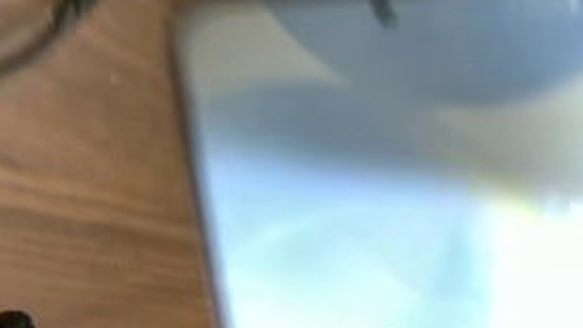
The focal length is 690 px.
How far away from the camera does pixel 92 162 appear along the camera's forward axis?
0.25 m

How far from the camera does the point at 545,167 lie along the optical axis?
0.378 feet

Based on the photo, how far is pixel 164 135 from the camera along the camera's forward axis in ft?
0.81

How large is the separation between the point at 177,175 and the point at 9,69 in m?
0.07

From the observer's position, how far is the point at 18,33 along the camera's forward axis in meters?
0.20

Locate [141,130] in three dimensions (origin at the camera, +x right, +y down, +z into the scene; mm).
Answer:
(-49, -12, 242)

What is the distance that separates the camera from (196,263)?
0.31 metres

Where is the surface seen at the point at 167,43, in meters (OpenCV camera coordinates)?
(-0.037, -0.037, 0.216)

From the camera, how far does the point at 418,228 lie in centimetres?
12.7

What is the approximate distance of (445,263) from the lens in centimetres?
12.9

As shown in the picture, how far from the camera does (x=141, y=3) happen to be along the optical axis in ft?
0.66

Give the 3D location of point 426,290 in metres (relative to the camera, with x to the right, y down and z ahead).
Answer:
(0.026, 0.024, 0.133)

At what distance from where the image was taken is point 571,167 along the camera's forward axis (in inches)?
4.50

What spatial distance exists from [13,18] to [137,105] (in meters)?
0.05
